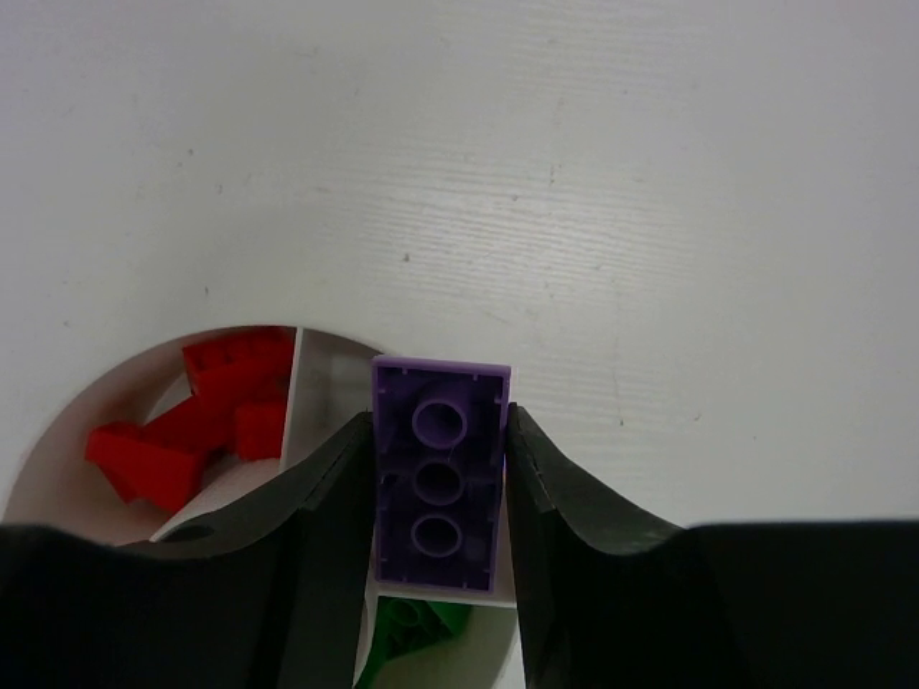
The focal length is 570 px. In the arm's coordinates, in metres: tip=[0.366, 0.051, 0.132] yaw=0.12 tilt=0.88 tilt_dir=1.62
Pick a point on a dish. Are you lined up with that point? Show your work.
Dish: pixel (297, 379)
Going straight down, the gripper lands at: (442, 422)
Offset right in the image ≈ -0.039 m
Offset up in the image ≈ 0.011 m
Image right, in the arm's axes = (cos(yaw), sin(yaw)) = (cos(0.12), sin(0.12)) = (0.993, 0.120)
Image up, in the arm's axes = (-sin(yaw), cos(yaw)) = (-0.120, 0.993)
Move = offset right · image right + offset up · image up = -0.039 · (0.993, 0.120) + 0.011 · (-0.120, 0.993) = (-0.040, 0.006) m
Goal = tip + move = (0.366, 0.051) + (-0.040, 0.006) = (0.326, 0.057) m
Length of the move = √((-0.040)² + 0.006²) = 0.040 m
Lined up (within 0.02 m)? 0.040 ≥ 0.02, so no
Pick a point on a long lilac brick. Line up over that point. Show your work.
Long lilac brick: pixel (438, 495)
Going straight down, the gripper lands at: (442, 422)
Offset right in the image ≈ -0.002 m
Offset up in the image ≈ -0.015 m
Image right, in the arm's axes = (cos(yaw), sin(yaw)) = (cos(0.12), sin(0.12)) = (0.993, 0.120)
Image up, in the arm's axes = (-sin(yaw), cos(yaw)) = (-0.120, 0.993)
Move = offset right · image right + offset up · image up = -0.002 · (0.993, 0.120) + (-0.015) · (-0.120, 0.993) = (0.000, -0.015) m
Goal = tip + move = (0.366, 0.051) + (0.000, -0.015) = (0.366, 0.036) m
Length of the move = √(0.000² + (-0.015)²) = 0.015 m
Lined up before the move (within 0.02 m)? 0.015 < 0.02, so yes
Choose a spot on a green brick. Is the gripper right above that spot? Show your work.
Green brick: pixel (409, 632)
Going straight down, the gripper lands at: (442, 422)
Offset right in the image ≈ -0.010 m
Offset up in the image ≈ -0.080 m
Image right, in the arm's axes = (cos(yaw), sin(yaw)) = (cos(0.12), sin(0.12)) = (0.993, 0.120)
Image up, in the arm's axes = (-sin(yaw), cos(yaw)) = (-0.120, 0.993)
Move = offset right · image right + offset up · image up = -0.010 · (0.993, 0.120) + (-0.080) · (-0.120, 0.993) = (0.000, -0.081) m
Goal = tip + move = (0.366, 0.051) + (0.000, -0.081) = (0.366, -0.030) m
Length of the move = √(0.000² + (-0.081)²) = 0.081 m
Lined up (within 0.02 m)? 0.081 ≥ 0.02, so no
